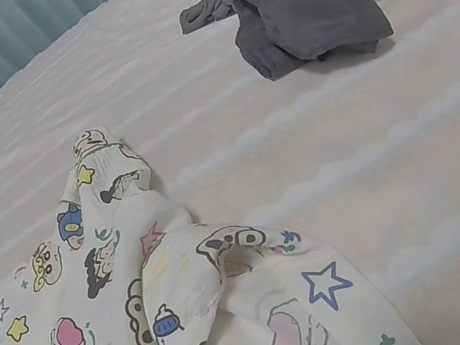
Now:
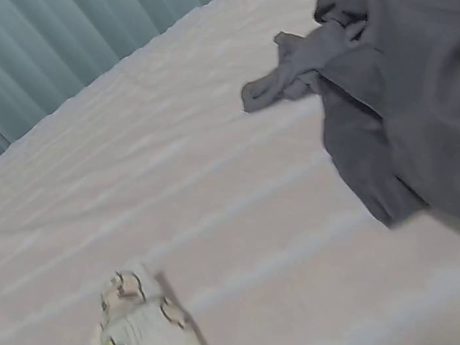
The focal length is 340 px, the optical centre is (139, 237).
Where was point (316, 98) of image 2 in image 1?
[235, 15]
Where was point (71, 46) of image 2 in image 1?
[39, 5]
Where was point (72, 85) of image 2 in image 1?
[38, 39]
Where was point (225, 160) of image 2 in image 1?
[165, 66]
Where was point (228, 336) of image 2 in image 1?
[161, 162]
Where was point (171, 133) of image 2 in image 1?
[126, 58]
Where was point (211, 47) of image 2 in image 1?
out of view
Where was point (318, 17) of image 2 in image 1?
out of view
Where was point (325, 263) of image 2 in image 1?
[227, 107]
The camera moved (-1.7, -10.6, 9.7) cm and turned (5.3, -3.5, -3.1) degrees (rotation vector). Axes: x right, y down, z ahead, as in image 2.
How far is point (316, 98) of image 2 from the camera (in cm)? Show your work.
Same point in image 1: (235, 15)
Lens distortion: too large to triangulate
Estimated depth ≈ 31.9 cm
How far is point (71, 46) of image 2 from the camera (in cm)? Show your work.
Same point in image 1: (39, 5)
Lens distortion: too large to triangulate
Estimated depth ≈ 119.5 cm
